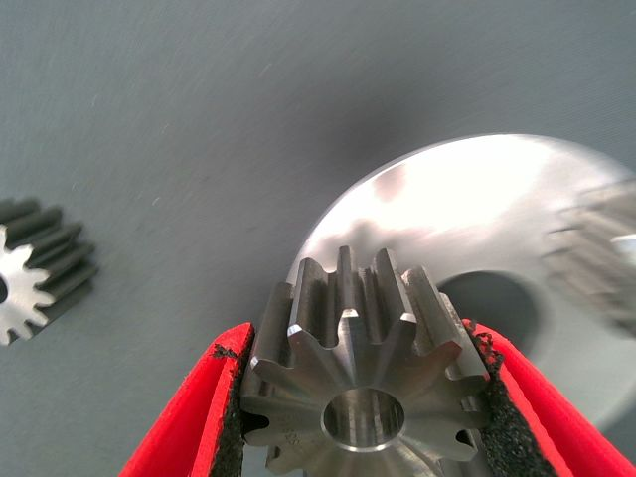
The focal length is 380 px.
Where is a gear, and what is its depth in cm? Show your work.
Location: (45, 268)
Opposite edges: (48, 209), (48, 323)
Apparent span = 323 - 209 = 114 px
True span: about 3.6 cm
Distance from the camera = focal length * true span / apparent span = 380 * 3.6 / 114 = 12.0 cm
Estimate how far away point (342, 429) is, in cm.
8.0
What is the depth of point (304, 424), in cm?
7.6
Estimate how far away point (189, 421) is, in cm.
6.8
